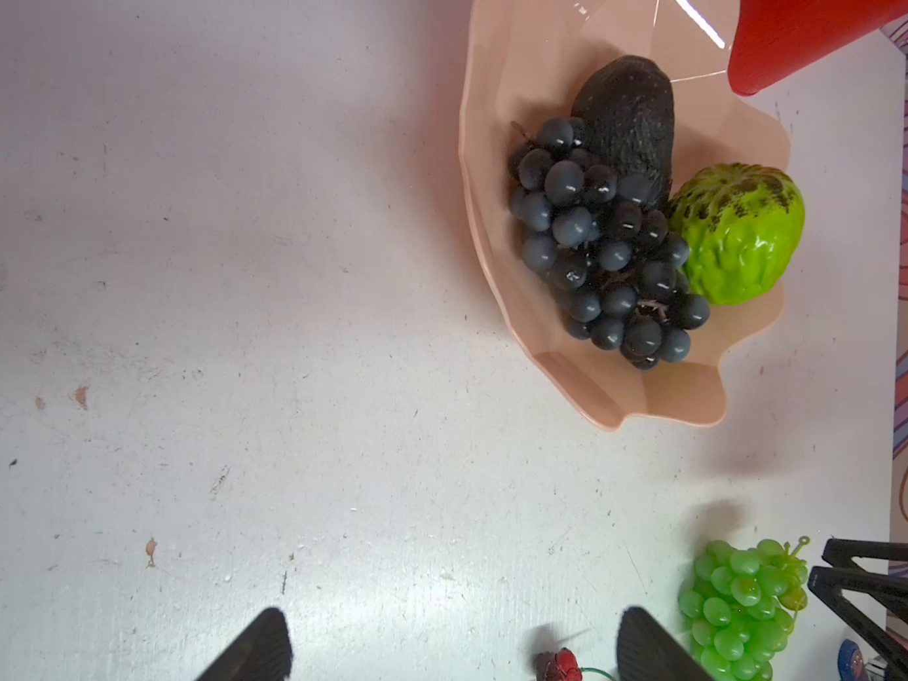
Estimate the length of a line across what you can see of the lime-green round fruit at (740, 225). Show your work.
True size ≈ 7.5 cm
Opposite edges: (721, 164), (762, 294)
Size in the image = sqrt((762 - 721)^2 + (294 - 164)^2) = 136 px
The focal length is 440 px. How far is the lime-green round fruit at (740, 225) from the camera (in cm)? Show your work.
Depth = focal length * true size / size in the image = 440 * 7.5 / 136 = 24.3 cm
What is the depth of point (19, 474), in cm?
16.1
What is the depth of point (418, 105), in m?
0.232
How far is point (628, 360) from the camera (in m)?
0.268
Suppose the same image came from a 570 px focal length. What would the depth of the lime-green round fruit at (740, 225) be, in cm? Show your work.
Depth = focal length * true size / size in the image = 570 * 7.5 / 136 = 31.4 cm
